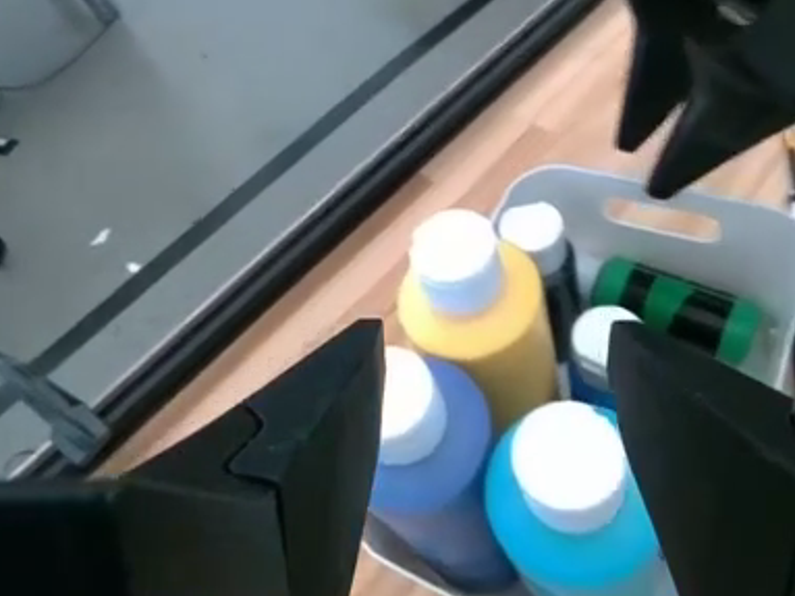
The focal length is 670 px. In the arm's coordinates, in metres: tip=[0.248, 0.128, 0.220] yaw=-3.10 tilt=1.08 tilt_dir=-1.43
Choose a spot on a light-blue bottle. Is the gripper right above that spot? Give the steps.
Light-blue bottle: at (569, 491)
Going straight down, the gripper lands at: (539, 520)
Gap right in the image ~ 0.008 m
Gap up in the image ~ 0.005 m
Image right, in the arm's axes = (cos(yaw), sin(yaw)) = (cos(-3.10), sin(-3.10)) = (-0.999, -0.042)
Image up, in the arm's axes = (-sin(yaw), cos(yaw)) = (0.042, -0.999)
Move = gap right * image right + gap up * image up = 0.008 * (-0.999, -0.042) + 0.005 * (0.042, -0.999) = (-0.008, -0.005) m
Goal = tip + move = (0.248, 0.128) + (-0.008, -0.005) = (0.240, 0.123) m
Distance to move = sqrt((-0.008)**2 + (-0.005)**2) = 0.009 m
Lined up (within 0.02 m)? 0.009 < 0.02, so yes
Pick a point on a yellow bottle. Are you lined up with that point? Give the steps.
Yellow bottle: at (476, 327)
Going straight down, the gripper lands at: (539, 520)
Gap right in the image ~ -0.014 m
Gap up in the image ~ 0.063 m
Image right, in the arm's axes = (cos(yaw), sin(yaw)) = (cos(-3.10), sin(-3.10)) = (-0.999, -0.042)
Image up, in the arm's axes = (-sin(yaw), cos(yaw)) = (0.042, -0.999)
Move = gap right * image right + gap up * image up = -0.014 * (-0.999, -0.042) + 0.063 * (0.042, -0.999) = (0.017, -0.062) m
Goal = tip + move = (0.248, 0.128) + (0.017, -0.062) = (0.265, 0.066) m
Distance to move = sqrt(0.017**2 + (-0.062)**2) = 0.064 m
Lined up (within 0.02 m)? 0.064 >= 0.02, so no
